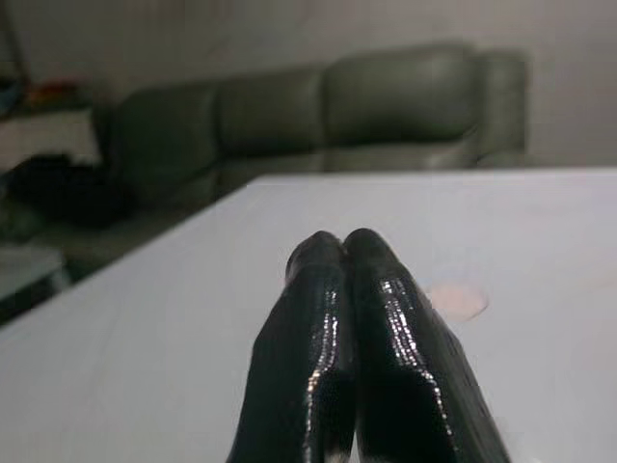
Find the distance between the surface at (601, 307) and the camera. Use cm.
28.2 cm.
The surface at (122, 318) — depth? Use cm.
34.1 cm.
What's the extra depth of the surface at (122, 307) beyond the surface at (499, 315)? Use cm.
7.5 cm.
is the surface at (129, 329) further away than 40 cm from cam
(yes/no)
No.
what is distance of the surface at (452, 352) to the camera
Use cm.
6.3 cm.
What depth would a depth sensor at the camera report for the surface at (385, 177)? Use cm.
86.0 cm.
